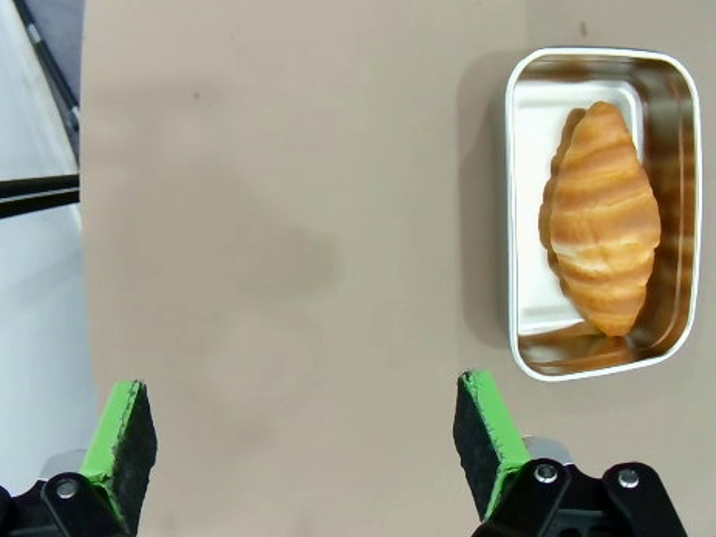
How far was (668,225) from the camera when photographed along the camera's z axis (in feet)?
1.068

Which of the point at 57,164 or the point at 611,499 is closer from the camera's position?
the point at 611,499

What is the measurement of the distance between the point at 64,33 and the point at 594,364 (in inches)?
51.57

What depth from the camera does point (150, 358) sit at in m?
0.354

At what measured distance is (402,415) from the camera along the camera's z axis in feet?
1.221

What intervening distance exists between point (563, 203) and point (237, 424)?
25.5cm

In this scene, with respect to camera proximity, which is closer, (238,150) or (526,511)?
(526,511)

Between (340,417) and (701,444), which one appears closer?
(340,417)

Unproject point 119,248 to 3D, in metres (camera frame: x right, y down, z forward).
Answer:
(-0.152, -0.012, 0.336)

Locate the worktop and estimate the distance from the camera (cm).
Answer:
(276, 92), 32.1 cm

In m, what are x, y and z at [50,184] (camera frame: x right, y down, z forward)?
(-0.538, -0.142, 0.874)

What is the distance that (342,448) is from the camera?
1.232 ft

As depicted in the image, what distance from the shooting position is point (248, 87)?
0.320 metres

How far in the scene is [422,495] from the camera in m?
0.389

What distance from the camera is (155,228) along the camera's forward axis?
0.335 metres

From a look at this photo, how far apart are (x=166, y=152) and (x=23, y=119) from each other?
0.938 metres

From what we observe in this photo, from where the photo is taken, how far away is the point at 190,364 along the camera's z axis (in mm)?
356

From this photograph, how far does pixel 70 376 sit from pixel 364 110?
2.648 ft
